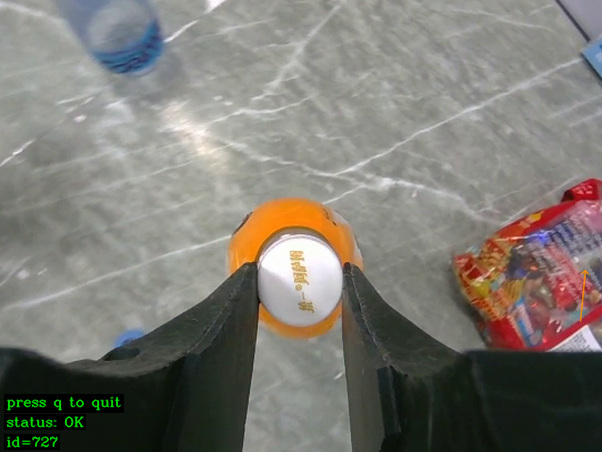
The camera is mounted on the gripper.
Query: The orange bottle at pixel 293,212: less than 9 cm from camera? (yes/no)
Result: no
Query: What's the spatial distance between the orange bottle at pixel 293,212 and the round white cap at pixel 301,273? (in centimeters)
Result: 3.6 cm
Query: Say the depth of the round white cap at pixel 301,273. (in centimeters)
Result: 15.0 cm
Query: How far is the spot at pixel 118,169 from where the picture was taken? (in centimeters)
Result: 39.1 cm
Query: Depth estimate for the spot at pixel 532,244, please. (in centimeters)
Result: 38.7 cm
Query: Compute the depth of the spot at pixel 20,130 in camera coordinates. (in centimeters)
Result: 38.2 cm
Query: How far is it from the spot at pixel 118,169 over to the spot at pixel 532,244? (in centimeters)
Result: 37.7 cm
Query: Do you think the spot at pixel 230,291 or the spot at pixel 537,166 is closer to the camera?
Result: the spot at pixel 230,291
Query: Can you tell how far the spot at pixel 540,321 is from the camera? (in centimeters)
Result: 38.7 cm
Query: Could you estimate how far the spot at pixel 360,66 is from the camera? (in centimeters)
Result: 42.2 cm
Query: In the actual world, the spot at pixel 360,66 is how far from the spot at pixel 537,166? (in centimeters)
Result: 21.0 cm
